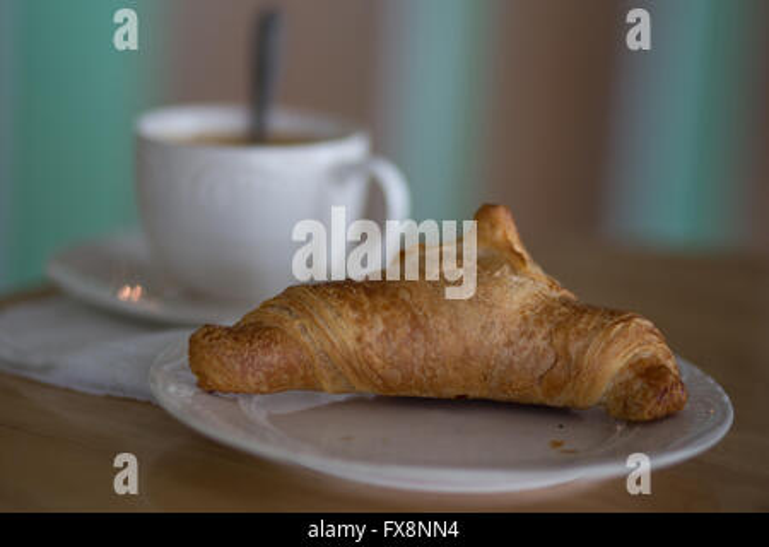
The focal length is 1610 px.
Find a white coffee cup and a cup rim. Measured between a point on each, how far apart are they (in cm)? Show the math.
White coffee cup: pixel (250, 194), depth: about 62.8 cm
Cup rim: pixel (238, 122), depth: about 71.9 cm
Offset in the image plane: about 3.9 cm
Depth offset = 71.9 - 62.8 = 9.1 cm
Straight-line distance = sqrt(offset in the image plane^2 + depth offset^2) = sqrt(3.9^2 + 9.1^2) = 9.9 cm
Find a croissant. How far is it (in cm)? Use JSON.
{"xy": [450, 339], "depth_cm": 50.4}
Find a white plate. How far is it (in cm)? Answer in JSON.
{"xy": [438, 433], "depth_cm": 48.6}
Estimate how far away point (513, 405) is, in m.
0.508
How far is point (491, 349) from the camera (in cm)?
50.4
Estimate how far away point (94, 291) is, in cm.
61.2
